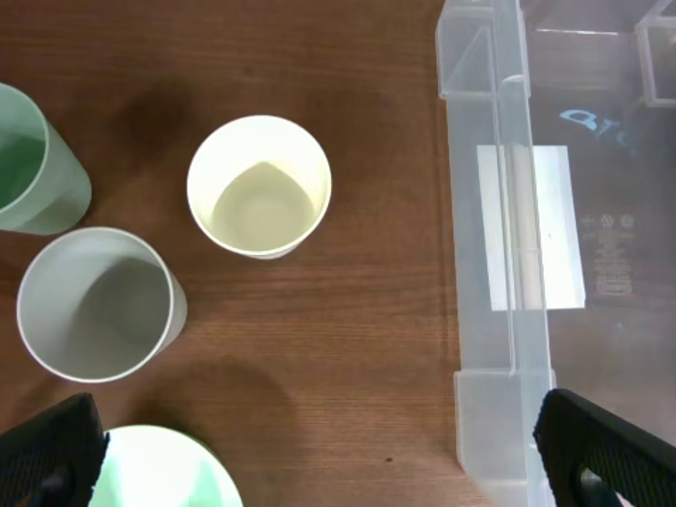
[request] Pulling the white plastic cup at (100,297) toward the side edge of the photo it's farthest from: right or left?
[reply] right
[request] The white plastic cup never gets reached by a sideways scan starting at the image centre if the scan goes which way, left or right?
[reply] right
